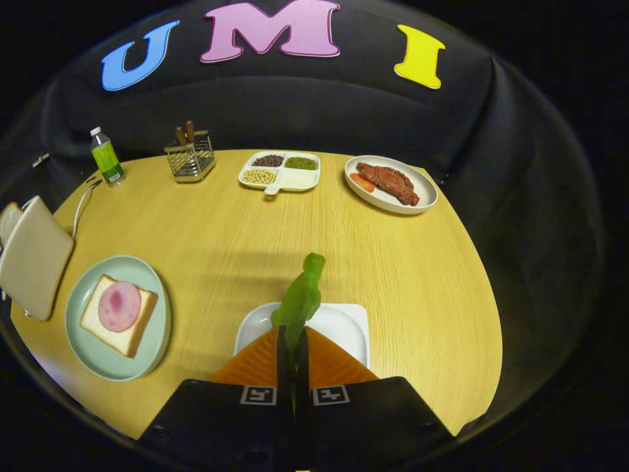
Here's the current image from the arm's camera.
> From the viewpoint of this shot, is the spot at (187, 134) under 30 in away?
yes
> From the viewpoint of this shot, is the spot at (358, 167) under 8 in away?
no
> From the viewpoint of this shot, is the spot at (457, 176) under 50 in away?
yes
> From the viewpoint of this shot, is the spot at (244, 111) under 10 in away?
no
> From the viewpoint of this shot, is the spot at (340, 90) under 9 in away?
no
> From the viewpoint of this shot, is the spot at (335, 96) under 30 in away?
yes
